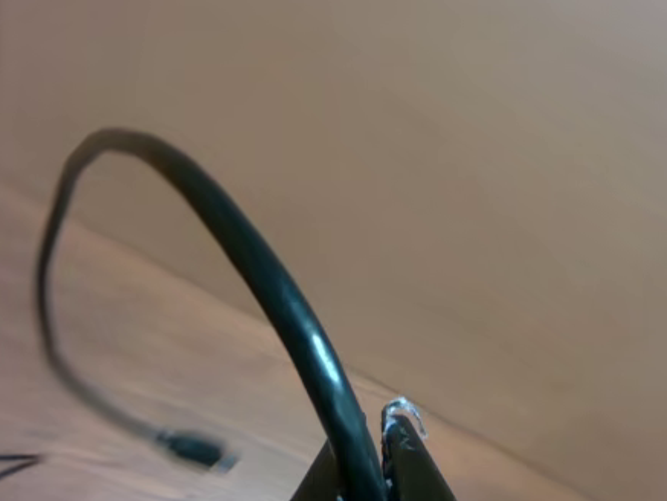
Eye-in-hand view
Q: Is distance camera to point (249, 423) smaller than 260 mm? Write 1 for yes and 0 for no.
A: 0
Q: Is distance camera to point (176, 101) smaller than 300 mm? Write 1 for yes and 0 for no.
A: 0
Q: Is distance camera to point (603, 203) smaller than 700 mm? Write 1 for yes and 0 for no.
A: 1
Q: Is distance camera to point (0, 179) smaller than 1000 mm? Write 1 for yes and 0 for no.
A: 1
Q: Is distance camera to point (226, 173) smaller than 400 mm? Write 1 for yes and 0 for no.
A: 0
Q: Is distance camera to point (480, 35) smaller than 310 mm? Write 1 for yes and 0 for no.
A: 0
